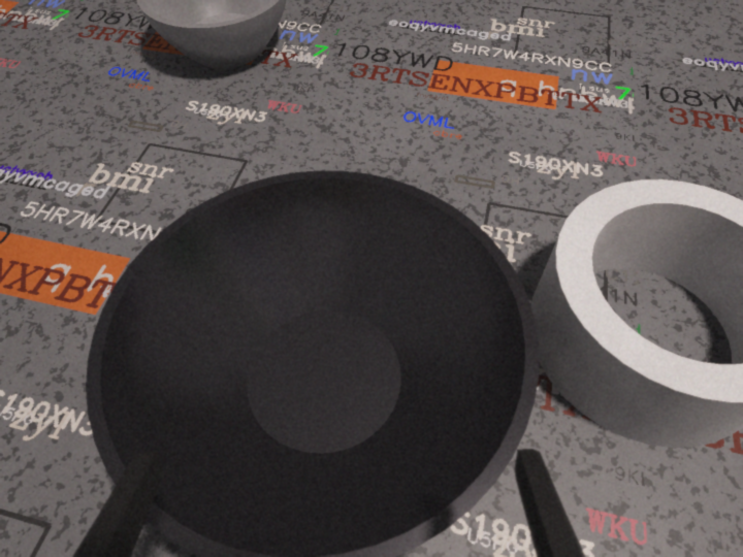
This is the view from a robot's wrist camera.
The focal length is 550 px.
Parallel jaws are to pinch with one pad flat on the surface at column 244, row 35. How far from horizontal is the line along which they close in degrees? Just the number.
19
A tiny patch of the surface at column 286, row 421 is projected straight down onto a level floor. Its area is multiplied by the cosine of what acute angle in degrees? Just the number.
0
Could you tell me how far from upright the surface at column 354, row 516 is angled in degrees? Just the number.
44
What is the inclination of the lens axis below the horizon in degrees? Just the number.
55
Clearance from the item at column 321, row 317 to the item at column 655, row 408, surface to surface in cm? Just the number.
1.4
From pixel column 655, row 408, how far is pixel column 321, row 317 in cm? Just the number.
14.2
